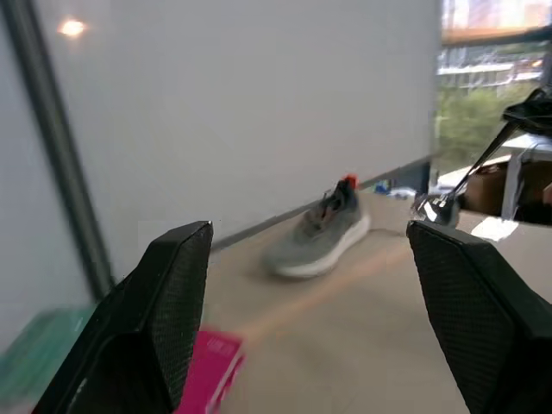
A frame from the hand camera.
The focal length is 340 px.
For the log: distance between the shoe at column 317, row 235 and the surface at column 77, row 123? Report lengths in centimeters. ~51.0 centimetres
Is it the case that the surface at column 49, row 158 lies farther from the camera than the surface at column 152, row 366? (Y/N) Y
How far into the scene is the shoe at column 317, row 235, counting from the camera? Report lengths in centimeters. The depth is 60.4 centimetres.
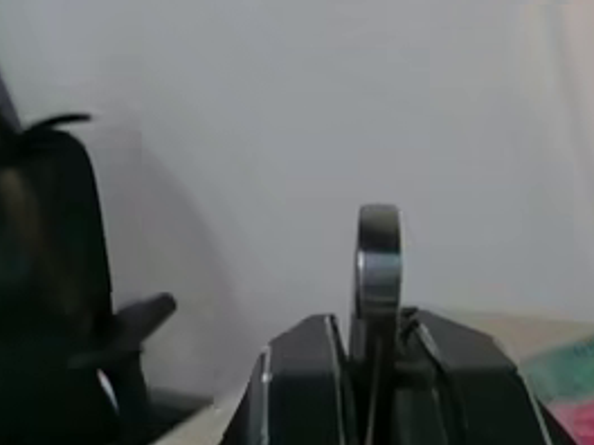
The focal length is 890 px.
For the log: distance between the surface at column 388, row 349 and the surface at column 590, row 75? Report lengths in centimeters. ~85.8 centimetres
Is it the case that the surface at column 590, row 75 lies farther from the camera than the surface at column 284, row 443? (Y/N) Y
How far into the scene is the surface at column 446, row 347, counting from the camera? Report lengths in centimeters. The depth is 8.4 centimetres.
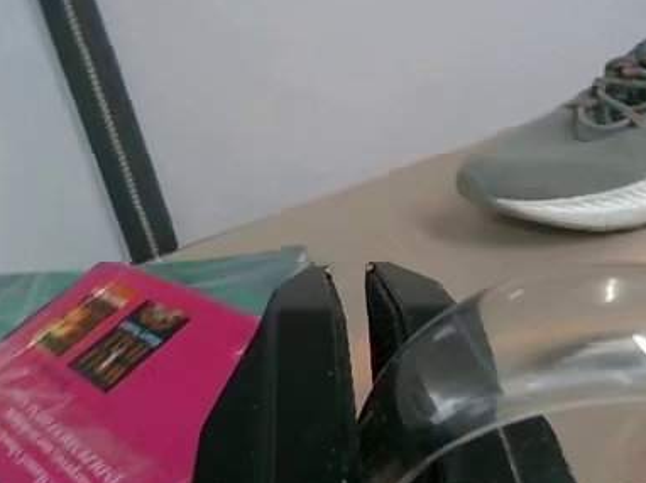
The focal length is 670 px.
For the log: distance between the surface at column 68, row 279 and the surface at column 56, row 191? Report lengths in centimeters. ~26.9 centimetres
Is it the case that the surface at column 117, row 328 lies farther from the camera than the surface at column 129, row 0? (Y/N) N
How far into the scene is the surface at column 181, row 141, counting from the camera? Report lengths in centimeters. The depth is 69.1 centimetres.
